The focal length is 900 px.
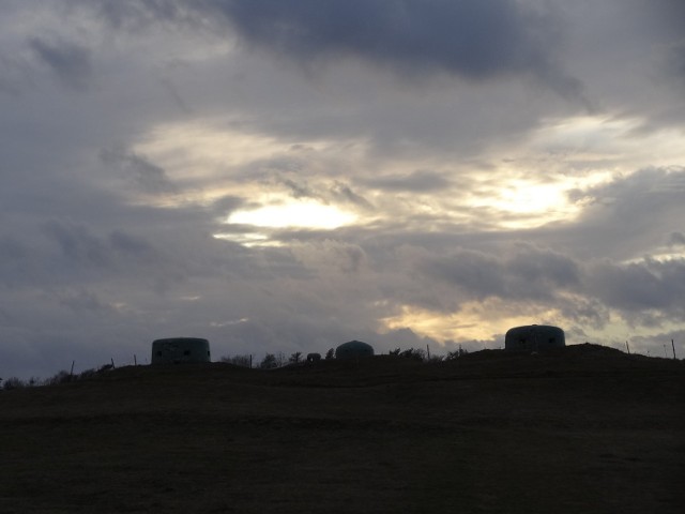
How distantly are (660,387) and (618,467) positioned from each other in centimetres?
1678

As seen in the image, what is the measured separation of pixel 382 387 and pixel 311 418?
34.7 feet

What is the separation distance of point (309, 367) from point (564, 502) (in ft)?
130

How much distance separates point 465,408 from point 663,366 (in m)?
15.5

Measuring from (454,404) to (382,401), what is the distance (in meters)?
3.59

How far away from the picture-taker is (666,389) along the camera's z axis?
38.3 meters

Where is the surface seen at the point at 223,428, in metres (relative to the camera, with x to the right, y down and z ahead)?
(-4.20, 6.05, 31.66)

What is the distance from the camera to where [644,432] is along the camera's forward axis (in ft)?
100

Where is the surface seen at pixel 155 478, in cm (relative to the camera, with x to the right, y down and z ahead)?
(-471, 557, 2266)

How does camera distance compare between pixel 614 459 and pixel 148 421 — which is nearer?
pixel 614 459

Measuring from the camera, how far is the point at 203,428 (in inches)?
1250

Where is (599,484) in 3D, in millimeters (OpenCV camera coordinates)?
(5957, 5264, 20812)

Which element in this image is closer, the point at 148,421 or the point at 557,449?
the point at 557,449

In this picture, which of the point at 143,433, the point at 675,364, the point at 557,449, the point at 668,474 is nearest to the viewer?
the point at 668,474

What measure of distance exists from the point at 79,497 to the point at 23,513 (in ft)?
6.41

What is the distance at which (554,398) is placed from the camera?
37.6 meters

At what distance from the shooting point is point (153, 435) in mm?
30953

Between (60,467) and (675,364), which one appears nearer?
(60,467)

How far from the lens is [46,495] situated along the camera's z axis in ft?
68.2

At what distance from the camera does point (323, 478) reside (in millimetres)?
22297

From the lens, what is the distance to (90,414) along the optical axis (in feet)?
116

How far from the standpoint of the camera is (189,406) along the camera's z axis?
36250 millimetres

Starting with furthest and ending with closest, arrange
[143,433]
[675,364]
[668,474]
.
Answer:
[675,364], [143,433], [668,474]
